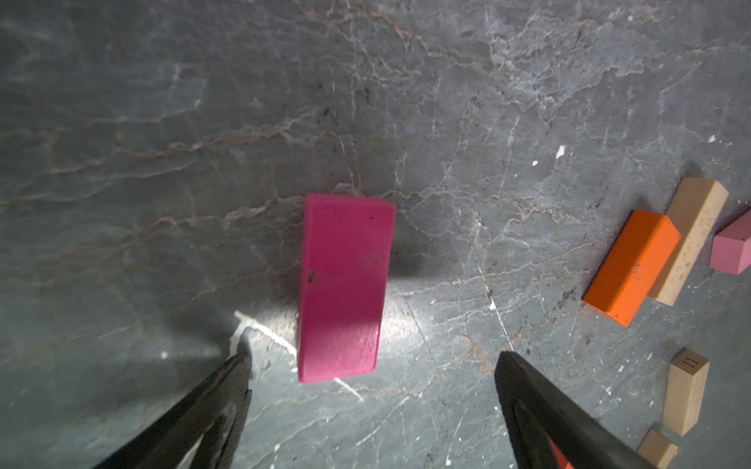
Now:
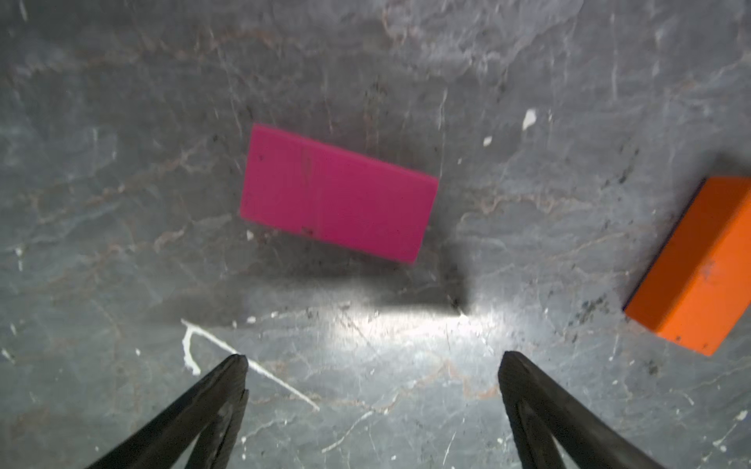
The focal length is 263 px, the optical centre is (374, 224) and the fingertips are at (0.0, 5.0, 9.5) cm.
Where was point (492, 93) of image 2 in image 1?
[544, 127]
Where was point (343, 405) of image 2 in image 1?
[386, 393]
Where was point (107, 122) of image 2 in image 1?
[198, 62]
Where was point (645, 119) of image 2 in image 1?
[614, 166]
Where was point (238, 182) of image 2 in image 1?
[339, 162]
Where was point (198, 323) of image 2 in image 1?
[254, 316]
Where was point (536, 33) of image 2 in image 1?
[575, 90]
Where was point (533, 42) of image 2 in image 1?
[573, 96]
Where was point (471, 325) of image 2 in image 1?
[496, 311]
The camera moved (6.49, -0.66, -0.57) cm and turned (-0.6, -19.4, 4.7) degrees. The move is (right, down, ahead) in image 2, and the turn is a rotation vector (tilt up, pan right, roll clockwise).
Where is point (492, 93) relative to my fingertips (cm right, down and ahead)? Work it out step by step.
In image 1: (544, 127)
Lens distortion: small
With the camera's turn undone = (544, 127) rotated by (0.6, 19.4, -4.7) degrees = (701, 65)
Shift in x = 701 − 492 = 209 px
Pixels from centre = 701 − 374 = 327 px
Depth = (focal length × move right − pixels from centre × move ahead) ÷ shift = (263 × 6.49 − 327 × (-0.57)) ÷ 209 = (1706.87 − (-186.39)) ÷ 209 = 1893.26 ÷ 209 = 9.1 cm
Right of the camera ≈ 4.1 cm
Down from the camera ≈ -4.3 cm
Offset = (right, down, depth) − fingertips = (4.1, -4.3, 9.1) − (0.0, 5.0, 9.5) = (4.1, -9.3, -0.4) cm
Between the fingers? no
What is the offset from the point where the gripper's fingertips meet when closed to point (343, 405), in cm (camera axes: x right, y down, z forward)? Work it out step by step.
In image 1: (386, 393)
Lens distortion: small
With the camera's turn undone = (386, 393) rotated by (0.6, 19.4, -4.7) degrees = (495, 398)
Shift in x = 495 − 343 = 152 px
Pixels from centre = 495 − 374 = 121 px
Depth = (focal length × move right − pixels from centre × move ahead) ÷ shift = (263 × 6.49 − 121 × (-0.57)) ÷ 152 = (1706.87 − (-68.97)) ÷ 152 = 1775.84 ÷ 152 = 11.7 cm
Right of the camera ≈ -1.4 cm
Down from the camera ≈ 7.6 cm
Offset = (right, down, depth) − fingertips = (-1.4, 7.6, 11.7) − (0.0, 5.0, 9.5) = (-1.4, 2.6, 2.2) cm
Between the fingers? no
